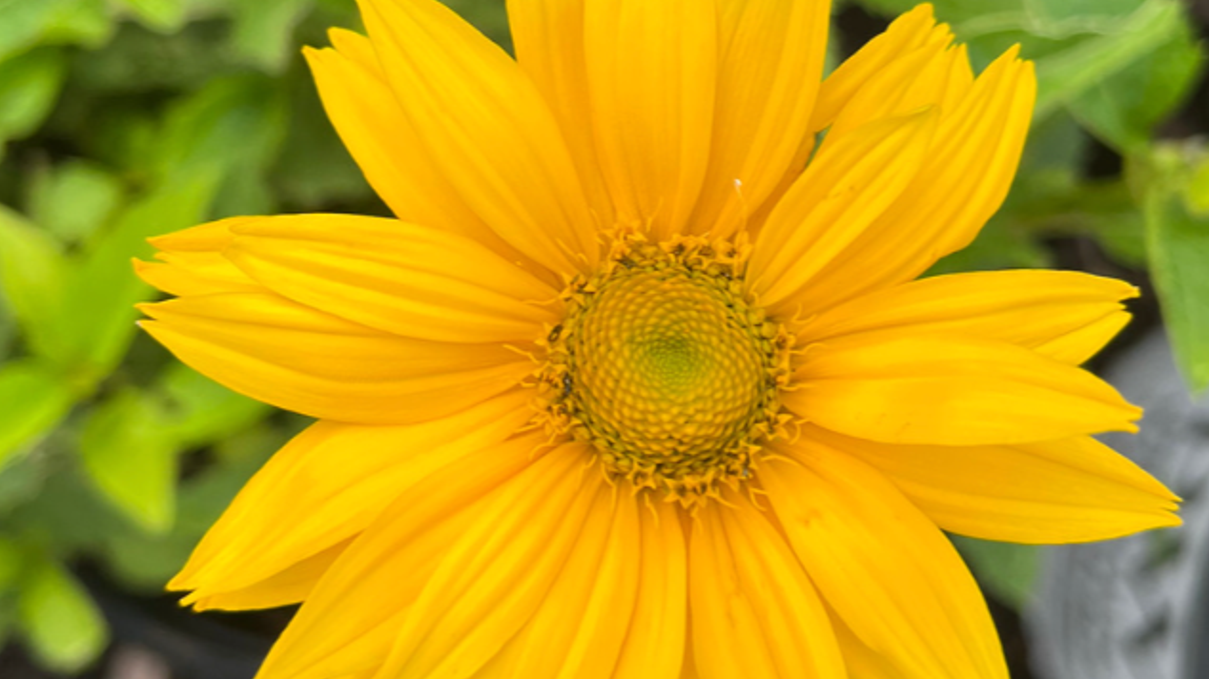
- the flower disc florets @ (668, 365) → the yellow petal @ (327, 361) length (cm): 3
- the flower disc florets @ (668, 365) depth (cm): 15
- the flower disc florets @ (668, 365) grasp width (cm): 2
